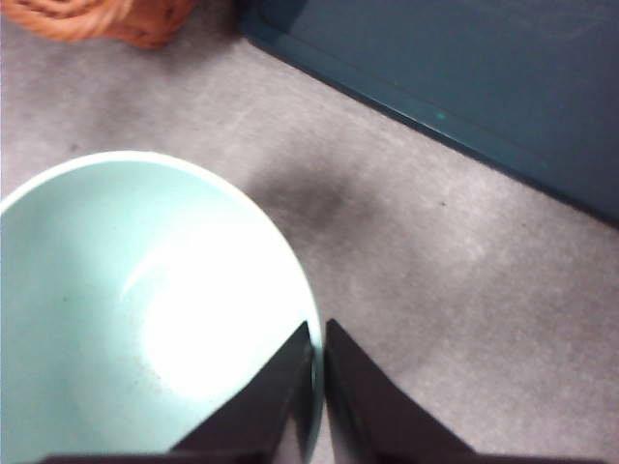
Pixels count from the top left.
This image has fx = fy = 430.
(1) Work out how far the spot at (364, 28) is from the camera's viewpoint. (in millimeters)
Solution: ~215 mm
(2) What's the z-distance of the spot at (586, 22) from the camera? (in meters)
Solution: ~0.195 m
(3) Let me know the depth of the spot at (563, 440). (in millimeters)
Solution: ~169 mm
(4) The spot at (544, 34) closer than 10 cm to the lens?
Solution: No
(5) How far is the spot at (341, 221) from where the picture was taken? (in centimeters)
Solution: ~20.2 cm
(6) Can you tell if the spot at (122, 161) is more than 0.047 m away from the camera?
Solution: Yes
